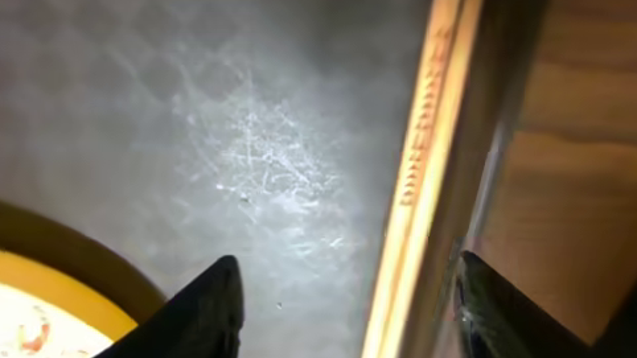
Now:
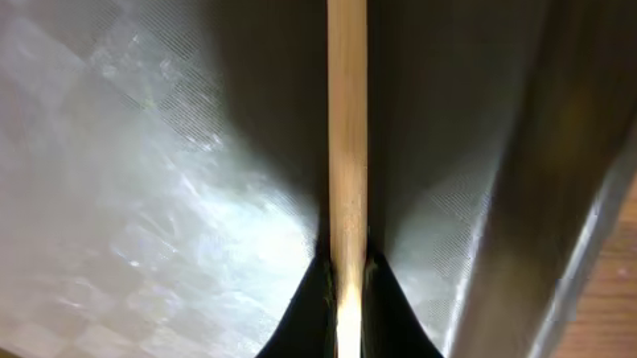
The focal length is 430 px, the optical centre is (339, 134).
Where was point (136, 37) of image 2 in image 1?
[245, 41]
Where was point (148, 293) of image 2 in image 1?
[223, 210]
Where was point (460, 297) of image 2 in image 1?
[428, 216]
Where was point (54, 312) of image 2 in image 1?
[156, 224]
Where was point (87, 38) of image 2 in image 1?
[217, 41]
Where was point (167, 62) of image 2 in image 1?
[260, 56]
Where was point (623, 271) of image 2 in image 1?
[531, 200]
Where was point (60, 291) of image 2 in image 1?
[163, 208]
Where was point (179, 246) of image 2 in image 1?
[249, 175]
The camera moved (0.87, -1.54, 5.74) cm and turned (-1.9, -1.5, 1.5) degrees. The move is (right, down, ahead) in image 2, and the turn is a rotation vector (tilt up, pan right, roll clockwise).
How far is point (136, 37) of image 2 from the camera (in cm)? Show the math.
Match in image 1: (245, 41)
Lens distortion: small
With the camera's turn undone = (245, 41) rotated by (1.9, 1.5, -1.5) degrees = (253, 29)
Disparity in x = 253 - 136 = 117 px
Pixels from centre = 253 - 339 = -86 px
Depth = (focal length × move right - pixels from centre × move ahead) / disparity = (430 × 0.87 - (-86) × 5.74) / 117 = (374.1 - (-493.64)) / 117 = 867.74 / 117 = 7.4 cm
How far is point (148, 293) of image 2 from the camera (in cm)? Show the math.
Match in image 1: (223, 210)
Lens distortion: small
With the camera's turn undone = (223, 210) rotated by (1.9, 1.5, -1.5) degrees = (237, 198)
Disparity in y = 198 - 293 = -95 px
Pixels from centre = 198 - 134 = 64 px
Depth = (focal length × move down - pixels from centre × move ahead) / disparity = (430 × (-1.54) - 64 × 5.74) / (-95) = (-662.2 - 367.36) / (-95) = -1029.56 / (-95) = 10.8 cm
